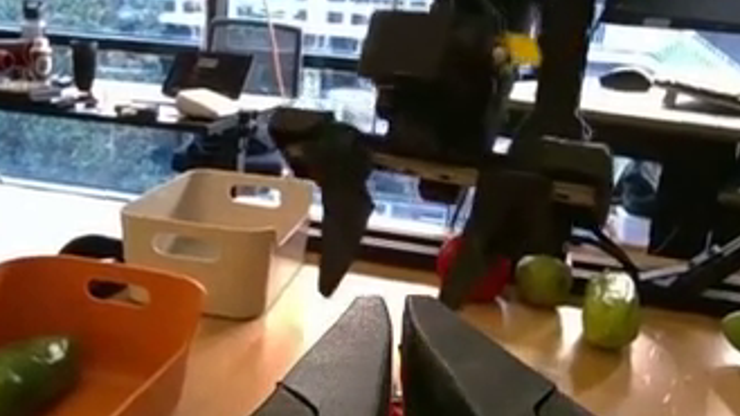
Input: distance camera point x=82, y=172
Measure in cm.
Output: 343.7cm
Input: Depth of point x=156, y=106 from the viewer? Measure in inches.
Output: 94.6in
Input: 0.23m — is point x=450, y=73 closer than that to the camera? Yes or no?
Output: No
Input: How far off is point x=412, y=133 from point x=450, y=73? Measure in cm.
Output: 4.9cm
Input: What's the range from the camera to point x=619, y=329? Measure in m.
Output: 0.608m
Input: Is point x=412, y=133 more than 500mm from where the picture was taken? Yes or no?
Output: No
